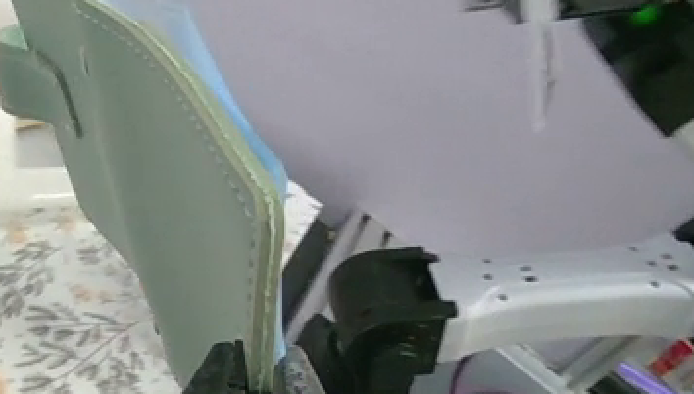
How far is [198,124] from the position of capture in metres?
0.134

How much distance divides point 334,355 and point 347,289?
0.048 meters

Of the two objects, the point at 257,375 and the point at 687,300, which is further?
the point at 687,300

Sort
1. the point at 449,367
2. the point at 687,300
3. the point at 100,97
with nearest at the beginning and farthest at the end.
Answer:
the point at 100,97, the point at 687,300, the point at 449,367

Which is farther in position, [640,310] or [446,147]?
[446,147]

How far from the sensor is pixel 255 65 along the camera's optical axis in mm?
878

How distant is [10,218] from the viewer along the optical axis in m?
0.595

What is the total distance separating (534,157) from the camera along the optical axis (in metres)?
0.859

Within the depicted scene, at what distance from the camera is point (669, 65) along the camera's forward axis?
1.424 feet

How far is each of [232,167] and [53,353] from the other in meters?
0.453

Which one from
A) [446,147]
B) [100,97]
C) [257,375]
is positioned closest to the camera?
[257,375]

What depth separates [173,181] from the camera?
14.7 centimetres

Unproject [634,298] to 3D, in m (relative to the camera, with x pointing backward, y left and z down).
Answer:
(-0.580, -0.191, 0.069)

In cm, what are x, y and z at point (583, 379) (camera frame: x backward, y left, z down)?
(-91.1, -24.9, 19.5)

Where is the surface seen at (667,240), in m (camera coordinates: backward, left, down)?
(-0.624, -0.227, 0.032)

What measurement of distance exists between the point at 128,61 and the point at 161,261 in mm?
39

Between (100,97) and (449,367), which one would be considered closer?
(100,97)

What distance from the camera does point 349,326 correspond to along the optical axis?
553 mm

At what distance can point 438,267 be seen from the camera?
1.904 ft

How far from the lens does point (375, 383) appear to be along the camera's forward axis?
553 mm

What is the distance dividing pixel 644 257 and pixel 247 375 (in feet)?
1.738

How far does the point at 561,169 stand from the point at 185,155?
0.756 meters

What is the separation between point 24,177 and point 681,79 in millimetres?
408
